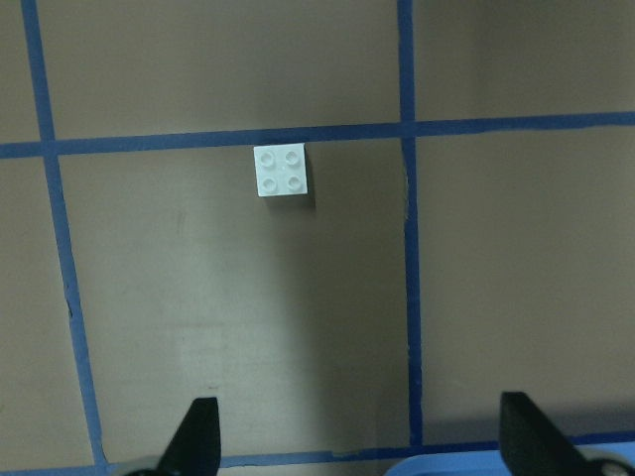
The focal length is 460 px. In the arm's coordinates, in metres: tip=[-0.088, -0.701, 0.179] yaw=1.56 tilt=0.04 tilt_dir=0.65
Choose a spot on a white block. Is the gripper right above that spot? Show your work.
White block: at (281, 168)
Going straight down, the gripper lands at: (333, 285)
Gap right in the image ≈ -0.033 m
Gap up in the image ≈ 0.084 m
Image right, in the arm's axes = (cos(yaw), sin(yaw)) = (cos(1.56), sin(1.56)) = (0.011, 1.000)
Image up, in the arm's axes = (-sin(yaw), cos(yaw)) = (-1.000, 0.011)
Move = gap right × image right + gap up × image up = -0.033 × (0.011, 1.000) + 0.084 × (-1.000, 0.011) = (-0.084, -0.032) m
New position = tip + move = (-0.088, -0.701) + (-0.084, -0.032) = (-0.172, -0.733) m
Length of the move = √((-0.084)² + (-0.032)²) = 0.090 m
Lined up (within 0.02 m)? 0.090 ≥ 0.02, so no
